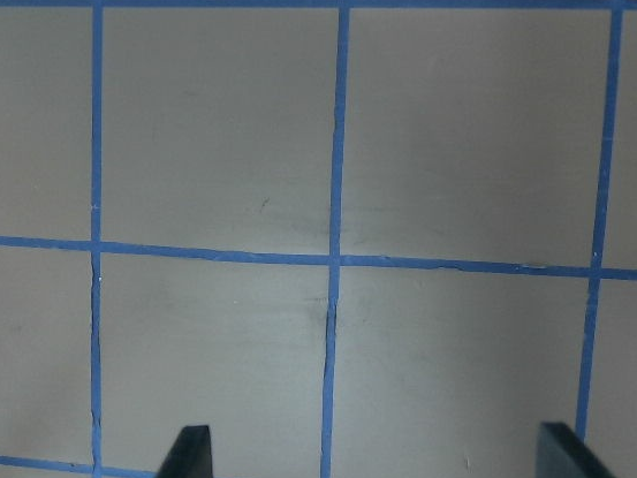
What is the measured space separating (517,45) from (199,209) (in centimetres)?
33.2

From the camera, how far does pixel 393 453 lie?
0.523 meters

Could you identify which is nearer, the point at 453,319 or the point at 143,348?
the point at 453,319

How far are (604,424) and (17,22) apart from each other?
688mm

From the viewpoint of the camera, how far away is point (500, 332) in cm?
49.9

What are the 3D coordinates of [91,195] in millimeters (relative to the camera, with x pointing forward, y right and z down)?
(538, -227, -44)

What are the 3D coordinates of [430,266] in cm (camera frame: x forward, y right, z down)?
(50.2, 10.6, 2.6)

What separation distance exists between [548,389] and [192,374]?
34.8 cm

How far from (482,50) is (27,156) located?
1.491ft

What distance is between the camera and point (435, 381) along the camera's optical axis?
1.677 ft

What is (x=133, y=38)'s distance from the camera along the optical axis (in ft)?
1.702

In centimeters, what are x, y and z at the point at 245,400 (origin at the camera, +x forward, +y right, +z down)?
(53.7, -7.3, 16.2)

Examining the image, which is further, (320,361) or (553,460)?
(320,361)

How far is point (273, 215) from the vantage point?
517 mm

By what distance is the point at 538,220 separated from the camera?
48.6cm

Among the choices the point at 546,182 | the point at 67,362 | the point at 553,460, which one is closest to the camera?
the point at 553,460

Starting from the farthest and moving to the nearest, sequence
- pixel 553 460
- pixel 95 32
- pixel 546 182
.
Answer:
pixel 95 32, pixel 546 182, pixel 553 460

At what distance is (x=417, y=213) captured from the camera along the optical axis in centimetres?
49.9

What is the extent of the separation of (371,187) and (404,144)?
0.164 ft

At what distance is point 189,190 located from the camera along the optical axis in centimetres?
52.5

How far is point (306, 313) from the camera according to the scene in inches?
20.51

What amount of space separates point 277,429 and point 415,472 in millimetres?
143

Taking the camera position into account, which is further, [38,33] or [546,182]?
[38,33]
